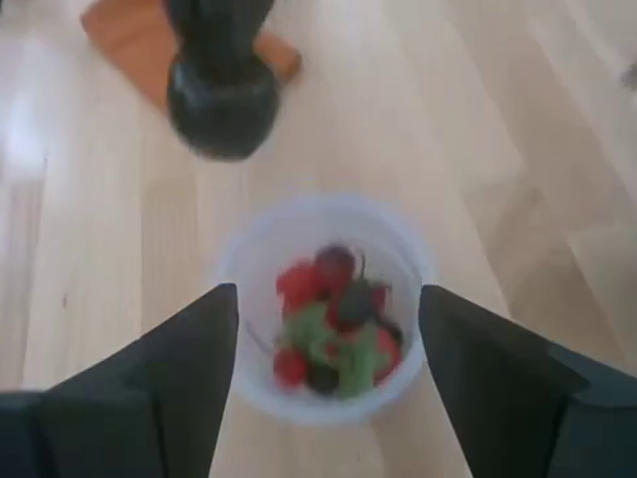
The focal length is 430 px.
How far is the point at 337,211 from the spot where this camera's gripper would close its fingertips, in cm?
10.6

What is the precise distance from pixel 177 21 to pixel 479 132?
0.280m

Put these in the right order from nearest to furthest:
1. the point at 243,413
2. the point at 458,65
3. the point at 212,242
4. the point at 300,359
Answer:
the point at 300,359, the point at 243,413, the point at 212,242, the point at 458,65

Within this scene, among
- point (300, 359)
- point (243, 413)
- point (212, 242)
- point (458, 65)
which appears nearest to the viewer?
point (300, 359)

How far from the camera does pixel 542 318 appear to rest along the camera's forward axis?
0.252 m

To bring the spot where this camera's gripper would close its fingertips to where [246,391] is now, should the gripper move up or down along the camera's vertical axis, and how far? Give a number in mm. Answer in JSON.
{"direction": "down", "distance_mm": 45}

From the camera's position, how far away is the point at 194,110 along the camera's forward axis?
3.14 inches

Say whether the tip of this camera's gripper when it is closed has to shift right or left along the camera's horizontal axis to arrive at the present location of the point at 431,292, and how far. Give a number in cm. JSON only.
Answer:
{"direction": "right", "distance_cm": 2.2}

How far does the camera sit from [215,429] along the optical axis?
0.272ft

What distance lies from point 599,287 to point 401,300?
0.380 feet

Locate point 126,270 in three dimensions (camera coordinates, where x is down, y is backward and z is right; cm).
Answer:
(2.3, -31.2, -14.2)

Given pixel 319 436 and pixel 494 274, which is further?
pixel 494 274

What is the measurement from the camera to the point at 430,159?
0.309 meters

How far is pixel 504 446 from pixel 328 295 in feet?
0.548

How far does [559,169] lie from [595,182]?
0.022 metres

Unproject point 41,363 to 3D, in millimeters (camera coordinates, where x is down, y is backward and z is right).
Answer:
(87, -292, -195)

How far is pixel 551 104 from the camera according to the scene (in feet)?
1.021

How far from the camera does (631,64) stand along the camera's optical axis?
31.4 cm

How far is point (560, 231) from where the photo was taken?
27.2 cm

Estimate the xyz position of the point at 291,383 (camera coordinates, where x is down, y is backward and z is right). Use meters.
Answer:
(0.076, -0.228, -0.015)

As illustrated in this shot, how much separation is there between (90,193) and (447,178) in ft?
0.928

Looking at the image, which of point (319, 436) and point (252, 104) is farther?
point (319, 436)

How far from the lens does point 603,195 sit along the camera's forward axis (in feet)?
0.909

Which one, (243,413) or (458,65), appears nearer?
(243,413)

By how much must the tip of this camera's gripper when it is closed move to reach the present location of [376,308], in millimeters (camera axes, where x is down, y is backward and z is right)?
(19, -123, 26)

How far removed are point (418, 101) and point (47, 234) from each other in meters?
0.315

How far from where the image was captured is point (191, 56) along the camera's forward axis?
74 mm
